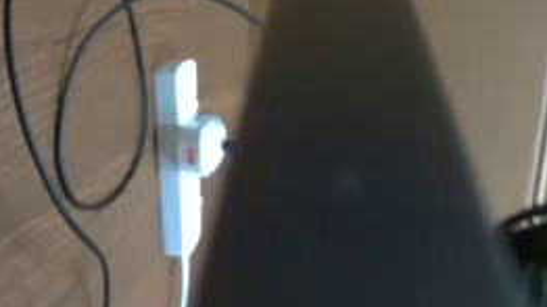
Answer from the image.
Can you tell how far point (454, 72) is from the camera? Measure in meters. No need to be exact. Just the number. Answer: 0.95
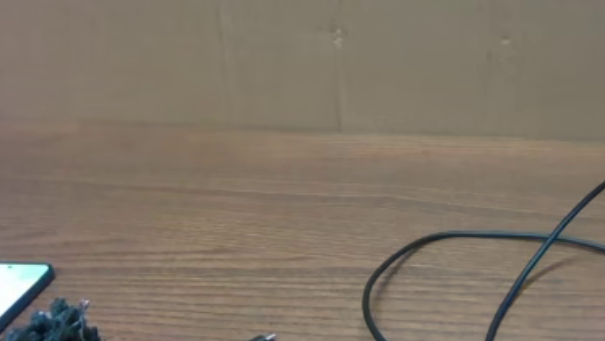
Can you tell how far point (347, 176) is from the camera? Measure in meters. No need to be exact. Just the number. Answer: 0.55
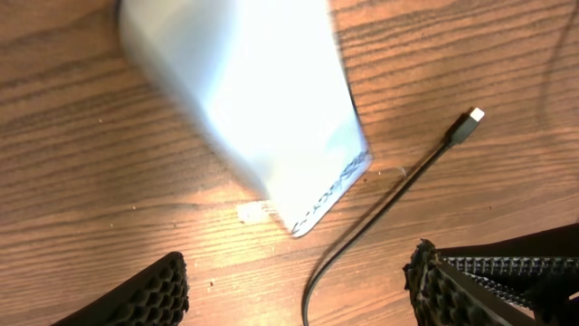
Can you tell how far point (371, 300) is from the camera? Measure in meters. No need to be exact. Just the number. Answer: 0.30
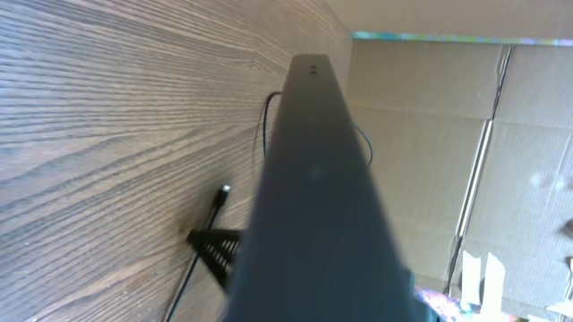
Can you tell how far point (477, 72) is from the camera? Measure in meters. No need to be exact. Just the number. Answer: 0.85
